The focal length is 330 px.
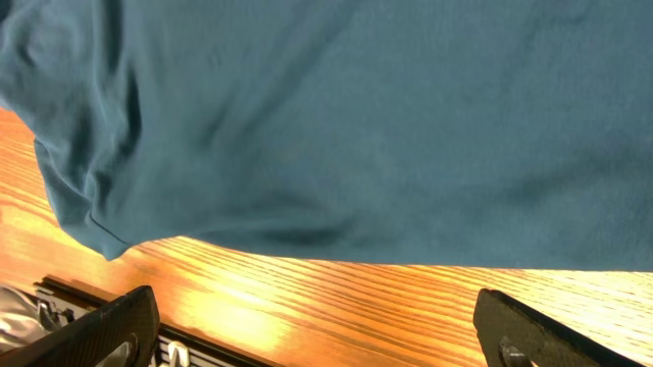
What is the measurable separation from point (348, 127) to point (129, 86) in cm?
23.3

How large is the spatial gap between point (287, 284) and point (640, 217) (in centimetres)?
30.6

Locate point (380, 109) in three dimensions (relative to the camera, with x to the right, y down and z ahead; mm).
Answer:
(45, -58, 263)

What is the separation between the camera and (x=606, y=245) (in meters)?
0.242

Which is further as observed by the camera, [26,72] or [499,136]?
[26,72]

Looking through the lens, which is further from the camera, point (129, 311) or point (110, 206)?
point (110, 206)

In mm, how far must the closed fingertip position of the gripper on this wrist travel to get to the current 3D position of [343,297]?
262

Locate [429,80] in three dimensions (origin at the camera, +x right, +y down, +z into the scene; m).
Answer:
(0.078, -0.076, 0.243)

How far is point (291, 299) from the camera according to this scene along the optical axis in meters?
0.368

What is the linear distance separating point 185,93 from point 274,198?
133 millimetres

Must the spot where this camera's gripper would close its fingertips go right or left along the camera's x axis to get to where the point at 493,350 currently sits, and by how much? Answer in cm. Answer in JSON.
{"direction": "right", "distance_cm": 4.5}

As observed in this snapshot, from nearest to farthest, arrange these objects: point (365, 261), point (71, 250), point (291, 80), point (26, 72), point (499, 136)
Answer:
1. point (499, 136)
2. point (291, 80)
3. point (365, 261)
4. point (26, 72)
5. point (71, 250)

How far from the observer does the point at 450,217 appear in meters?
0.274

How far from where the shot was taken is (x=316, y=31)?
0.257 metres

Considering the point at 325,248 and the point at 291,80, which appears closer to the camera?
the point at 291,80

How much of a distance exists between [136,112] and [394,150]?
0.882ft

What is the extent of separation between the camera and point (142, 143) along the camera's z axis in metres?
0.357

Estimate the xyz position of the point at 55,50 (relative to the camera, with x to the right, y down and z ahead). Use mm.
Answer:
(-286, -141, 350)

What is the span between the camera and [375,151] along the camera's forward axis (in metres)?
0.275

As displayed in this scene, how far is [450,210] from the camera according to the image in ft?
0.892

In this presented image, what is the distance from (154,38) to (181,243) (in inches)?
8.93

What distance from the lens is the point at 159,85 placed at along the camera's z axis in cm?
32.4

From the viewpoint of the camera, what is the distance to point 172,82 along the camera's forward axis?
31.7cm

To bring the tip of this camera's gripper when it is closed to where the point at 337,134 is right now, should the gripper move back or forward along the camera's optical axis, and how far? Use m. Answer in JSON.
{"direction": "forward", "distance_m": 0.187}

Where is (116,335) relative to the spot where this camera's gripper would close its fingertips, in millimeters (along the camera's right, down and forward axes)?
(-47, 0, -20)

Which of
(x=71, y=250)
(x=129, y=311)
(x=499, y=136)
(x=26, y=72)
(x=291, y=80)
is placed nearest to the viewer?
(x=129, y=311)

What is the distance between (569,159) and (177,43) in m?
0.335
